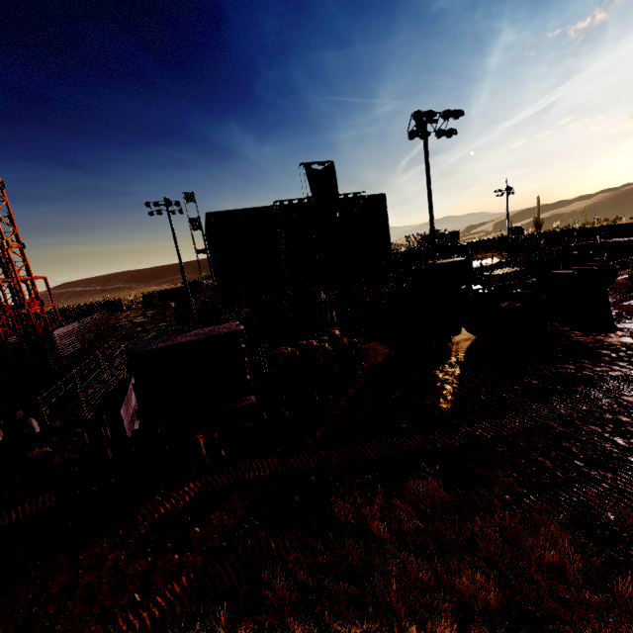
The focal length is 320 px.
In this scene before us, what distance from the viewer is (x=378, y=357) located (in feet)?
50.6

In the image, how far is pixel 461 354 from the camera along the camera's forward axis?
14.3 metres

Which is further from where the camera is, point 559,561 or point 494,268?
point 494,268

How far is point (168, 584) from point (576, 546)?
23.7 ft

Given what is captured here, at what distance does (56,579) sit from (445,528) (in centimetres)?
775

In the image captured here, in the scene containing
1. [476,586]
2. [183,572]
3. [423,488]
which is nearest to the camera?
[476,586]

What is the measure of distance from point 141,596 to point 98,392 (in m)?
14.1

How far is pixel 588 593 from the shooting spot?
470cm

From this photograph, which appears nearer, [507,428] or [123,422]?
[507,428]

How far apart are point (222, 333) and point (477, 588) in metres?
10.2

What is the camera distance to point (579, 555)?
16.0 feet

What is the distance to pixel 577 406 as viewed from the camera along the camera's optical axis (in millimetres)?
9195

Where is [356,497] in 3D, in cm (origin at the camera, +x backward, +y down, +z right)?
(-715, 410, 90)

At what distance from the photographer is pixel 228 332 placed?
1227 centimetres

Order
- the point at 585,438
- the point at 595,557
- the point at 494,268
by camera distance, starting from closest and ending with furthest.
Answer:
the point at 595,557 → the point at 585,438 → the point at 494,268

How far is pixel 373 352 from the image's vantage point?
1622 cm

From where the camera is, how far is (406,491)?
22.8 ft

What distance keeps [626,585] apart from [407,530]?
3.11m

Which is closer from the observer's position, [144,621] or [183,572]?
[144,621]

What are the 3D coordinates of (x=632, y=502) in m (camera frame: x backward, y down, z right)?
(-5.99, 3.53, 5.98)

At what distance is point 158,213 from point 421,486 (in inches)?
1045

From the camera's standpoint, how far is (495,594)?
4797 mm

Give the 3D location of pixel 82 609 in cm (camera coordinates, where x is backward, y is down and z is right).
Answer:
(-564, 522, -417)
